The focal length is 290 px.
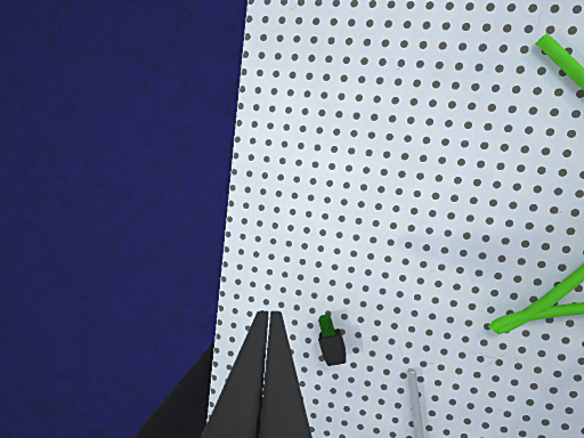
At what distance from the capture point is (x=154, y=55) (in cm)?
111.6

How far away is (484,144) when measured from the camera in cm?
16.8

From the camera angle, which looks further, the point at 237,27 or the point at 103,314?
the point at 103,314

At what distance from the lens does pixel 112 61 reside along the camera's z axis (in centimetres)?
114.6

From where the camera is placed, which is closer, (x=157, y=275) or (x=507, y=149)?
(x=507, y=149)

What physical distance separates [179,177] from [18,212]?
2.633 feet

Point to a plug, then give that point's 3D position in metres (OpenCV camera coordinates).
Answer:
[331, 342], at (0.025, 0.079, 0.183)

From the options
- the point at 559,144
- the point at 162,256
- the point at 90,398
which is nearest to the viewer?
the point at 559,144

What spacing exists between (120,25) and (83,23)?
0.540ft

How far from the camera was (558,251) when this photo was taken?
167mm

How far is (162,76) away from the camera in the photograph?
3.670 ft

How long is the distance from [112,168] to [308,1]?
1.268 meters

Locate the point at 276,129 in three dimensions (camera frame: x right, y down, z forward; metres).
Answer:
(-0.010, -0.058, 0.187)

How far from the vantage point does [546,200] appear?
6.53 inches

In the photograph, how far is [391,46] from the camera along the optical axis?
17.1 centimetres

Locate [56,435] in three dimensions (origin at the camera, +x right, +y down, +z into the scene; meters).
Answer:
(-1.129, 1.036, 1.374)

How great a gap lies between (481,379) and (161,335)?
4.303 feet

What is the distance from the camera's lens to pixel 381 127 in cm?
17.7
